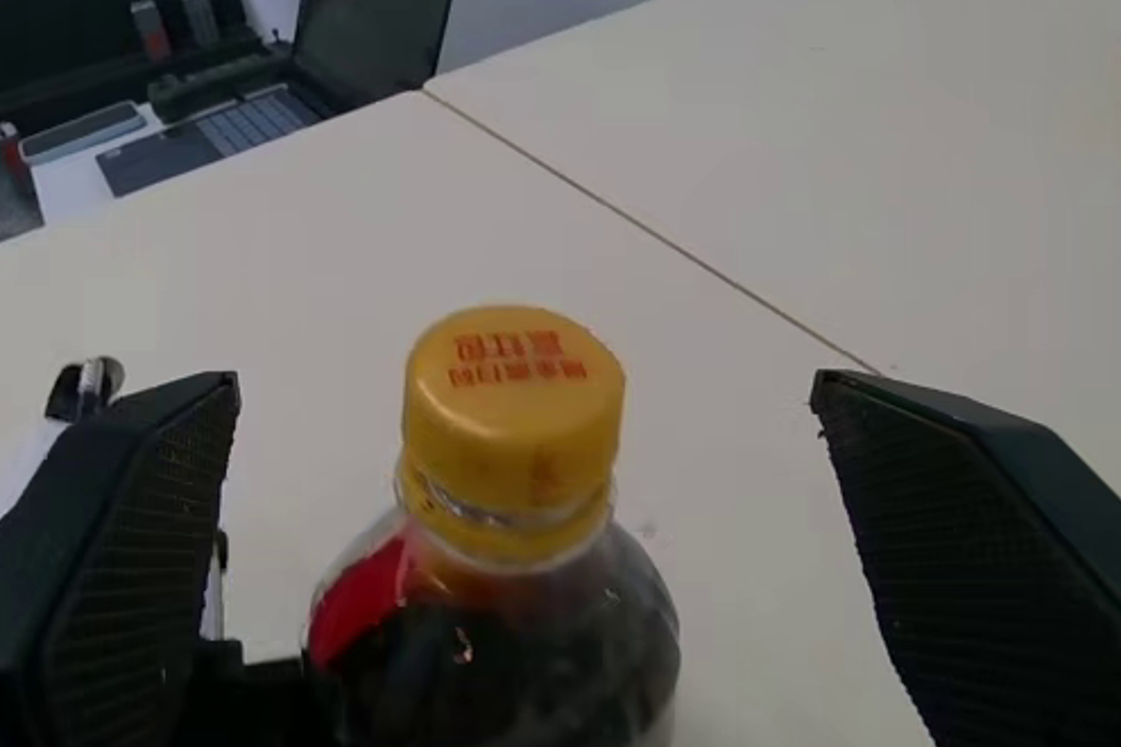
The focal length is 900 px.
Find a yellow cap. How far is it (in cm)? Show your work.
Pixel: (515, 392)
Edge pixels: (499, 560), (522, 308)
Apparent span = sqrt((522 - 499)**2 + (560 - 308)**2) = 253 px
Real span ~ 2.9 cm
Distance from the camera = focal length * real span / apparent span = 900 * 2.9 / 253 = 10.3 cm
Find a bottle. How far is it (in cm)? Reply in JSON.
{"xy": [494, 630], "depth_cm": 11.1}
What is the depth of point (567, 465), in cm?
9.3
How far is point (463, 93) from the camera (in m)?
0.61
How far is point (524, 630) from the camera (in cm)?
11.1
